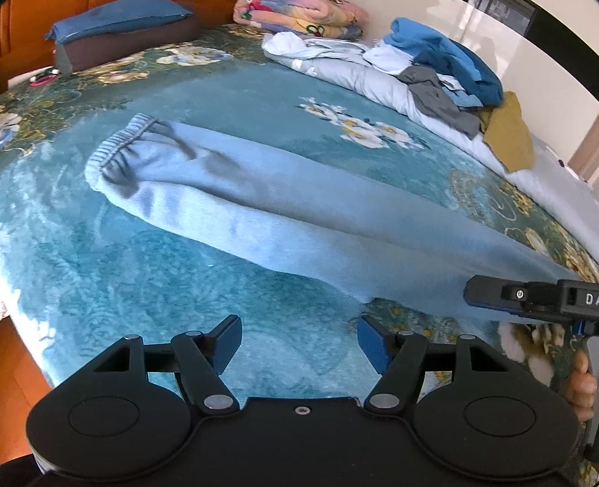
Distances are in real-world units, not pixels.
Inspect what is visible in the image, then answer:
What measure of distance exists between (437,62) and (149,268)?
0.685m

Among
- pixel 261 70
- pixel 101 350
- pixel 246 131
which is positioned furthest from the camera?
pixel 261 70

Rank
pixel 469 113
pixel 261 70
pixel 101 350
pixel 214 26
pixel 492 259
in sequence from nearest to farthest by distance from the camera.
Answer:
pixel 101 350
pixel 492 259
pixel 469 113
pixel 261 70
pixel 214 26

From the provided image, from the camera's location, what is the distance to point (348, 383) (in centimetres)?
16.5

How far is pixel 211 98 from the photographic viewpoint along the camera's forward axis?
400 millimetres

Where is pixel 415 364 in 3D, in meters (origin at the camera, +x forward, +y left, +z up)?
(0.072, -0.034, -0.035)

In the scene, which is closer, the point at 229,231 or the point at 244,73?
the point at 229,231

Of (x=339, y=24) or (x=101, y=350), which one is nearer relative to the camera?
(x=101, y=350)

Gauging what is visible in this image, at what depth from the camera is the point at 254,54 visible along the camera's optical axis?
0.635 m

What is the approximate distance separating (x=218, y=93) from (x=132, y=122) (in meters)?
0.232

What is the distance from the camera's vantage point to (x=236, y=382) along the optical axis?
0.500 feet

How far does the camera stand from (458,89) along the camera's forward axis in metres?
0.467

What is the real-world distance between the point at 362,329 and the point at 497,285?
10.1 centimetres

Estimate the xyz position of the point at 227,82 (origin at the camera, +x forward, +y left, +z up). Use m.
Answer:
(0.461, 0.137, 0.303)

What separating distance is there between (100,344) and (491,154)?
662mm

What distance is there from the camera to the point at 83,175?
22.8 centimetres

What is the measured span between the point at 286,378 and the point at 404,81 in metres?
0.642

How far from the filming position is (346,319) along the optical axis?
195 mm

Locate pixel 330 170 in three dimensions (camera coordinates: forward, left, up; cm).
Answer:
(28.7, -3.2, 7.6)

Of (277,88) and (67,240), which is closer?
(67,240)

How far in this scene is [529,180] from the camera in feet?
1.452

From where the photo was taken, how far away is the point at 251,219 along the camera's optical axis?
19.2 cm

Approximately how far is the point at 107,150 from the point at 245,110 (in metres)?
0.241
